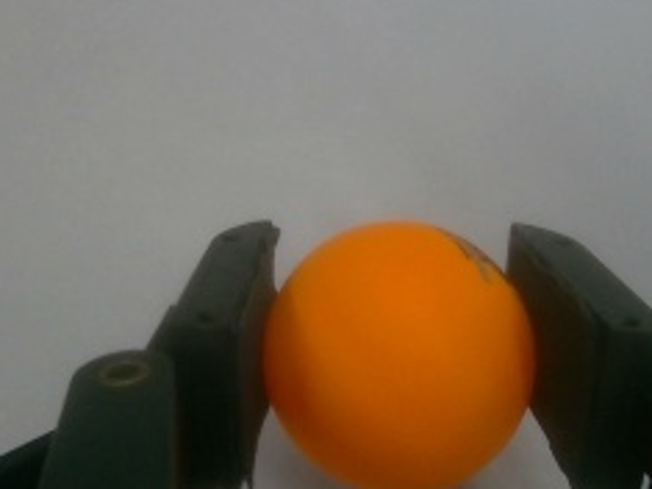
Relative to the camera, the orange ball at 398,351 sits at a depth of 0.074 metres.
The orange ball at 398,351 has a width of 0.036 metres.
